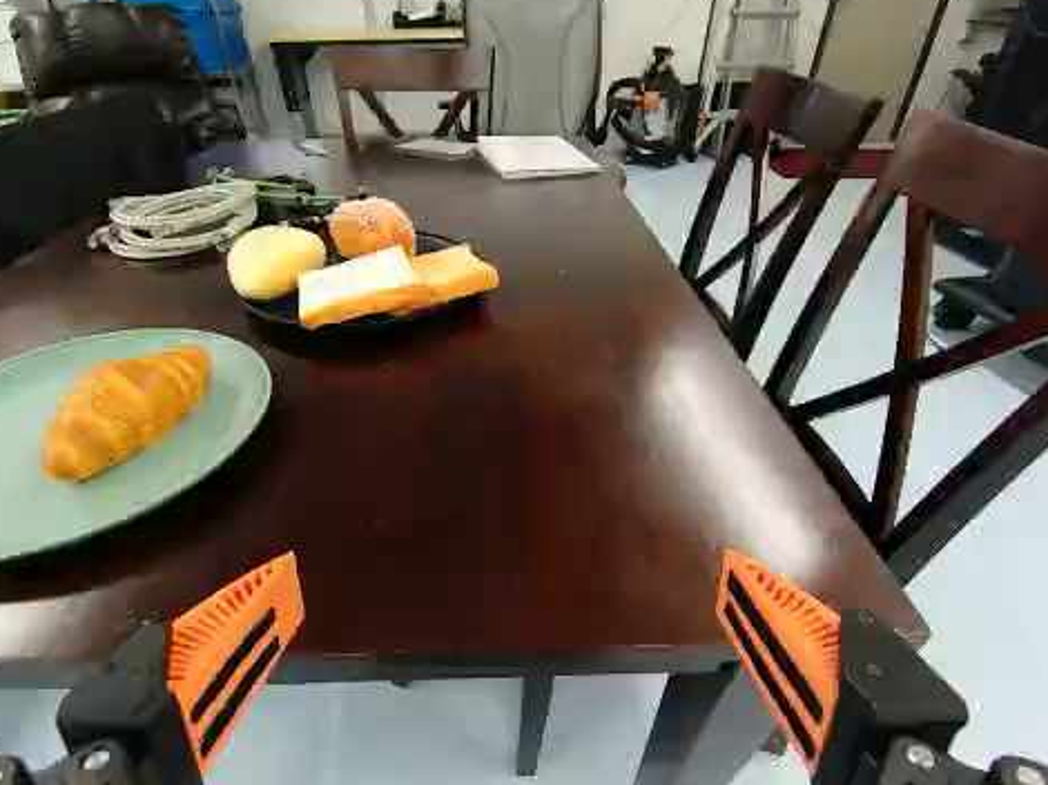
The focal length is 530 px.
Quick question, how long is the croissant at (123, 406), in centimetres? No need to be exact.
12 cm
